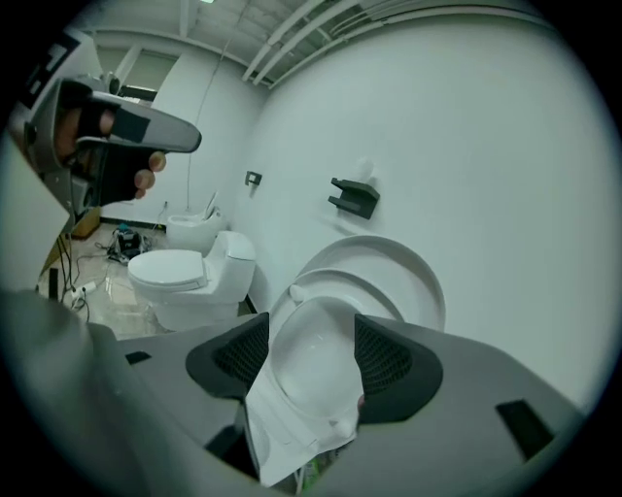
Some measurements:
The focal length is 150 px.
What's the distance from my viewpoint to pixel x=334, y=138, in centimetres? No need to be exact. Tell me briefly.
It's about 65 cm away.
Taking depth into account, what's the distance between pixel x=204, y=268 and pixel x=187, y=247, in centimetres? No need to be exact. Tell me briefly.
I'd say 89 cm.
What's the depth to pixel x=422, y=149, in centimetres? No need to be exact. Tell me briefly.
Pixel x=422, y=149 sits about 36 cm away.
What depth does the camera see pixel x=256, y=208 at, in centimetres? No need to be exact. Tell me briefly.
123 cm or so.
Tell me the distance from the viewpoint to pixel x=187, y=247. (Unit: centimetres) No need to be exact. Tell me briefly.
Close to 130 cm.
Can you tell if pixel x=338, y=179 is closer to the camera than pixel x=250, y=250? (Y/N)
Y.
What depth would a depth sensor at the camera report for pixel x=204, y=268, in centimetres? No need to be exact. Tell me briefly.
Approximately 75 cm.
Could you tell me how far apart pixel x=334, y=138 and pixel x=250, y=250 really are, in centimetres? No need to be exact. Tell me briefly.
76 cm or so.
